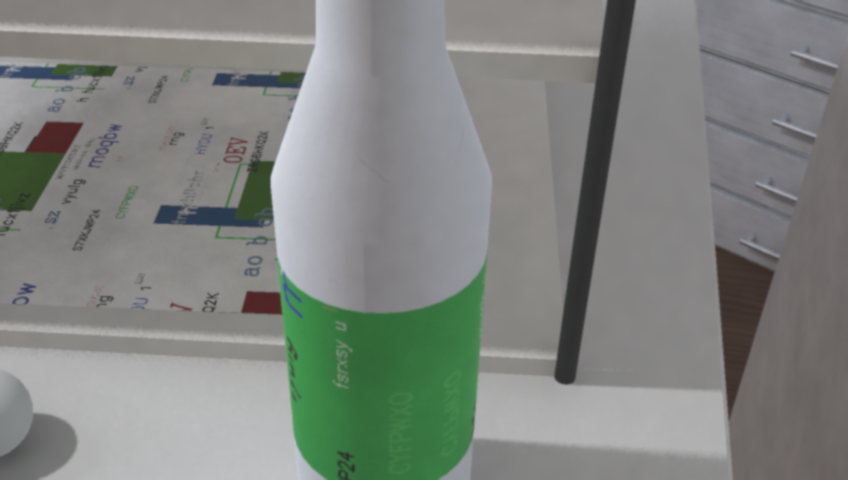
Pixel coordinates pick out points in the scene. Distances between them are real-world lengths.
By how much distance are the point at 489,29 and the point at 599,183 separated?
6.4 cm

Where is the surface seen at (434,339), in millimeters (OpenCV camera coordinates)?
(3, 27, 271)

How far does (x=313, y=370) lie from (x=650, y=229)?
0.25m

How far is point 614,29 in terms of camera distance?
0.998ft

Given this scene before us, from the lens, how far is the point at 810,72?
1500 mm

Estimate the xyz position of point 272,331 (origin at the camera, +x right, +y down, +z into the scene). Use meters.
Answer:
(-0.062, 0.038, 0.407)

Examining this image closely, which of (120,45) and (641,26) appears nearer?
(120,45)

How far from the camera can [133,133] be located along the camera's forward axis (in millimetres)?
525

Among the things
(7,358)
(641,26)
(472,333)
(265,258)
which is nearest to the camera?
(472,333)

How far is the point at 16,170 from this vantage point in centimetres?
49.5

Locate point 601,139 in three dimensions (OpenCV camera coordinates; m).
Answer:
(0.059, -0.033, 0.328)

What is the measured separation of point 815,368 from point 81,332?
0.63 meters

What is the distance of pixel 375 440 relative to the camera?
29.1 centimetres

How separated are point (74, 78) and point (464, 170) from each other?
1.279 feet

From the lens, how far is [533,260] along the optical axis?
0.45 m

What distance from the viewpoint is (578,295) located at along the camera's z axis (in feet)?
1.21

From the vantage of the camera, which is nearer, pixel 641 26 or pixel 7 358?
pixel 7 358

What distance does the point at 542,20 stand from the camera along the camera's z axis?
0.34 m

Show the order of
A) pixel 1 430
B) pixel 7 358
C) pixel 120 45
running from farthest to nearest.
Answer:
pixel 7 358 → pixel 1 430 → pixel 120 45

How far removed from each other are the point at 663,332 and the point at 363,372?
192mm

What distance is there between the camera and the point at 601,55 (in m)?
0.31

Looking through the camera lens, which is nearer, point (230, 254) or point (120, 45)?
point (120, 45)

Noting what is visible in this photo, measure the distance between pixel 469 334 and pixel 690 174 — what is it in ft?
0.91
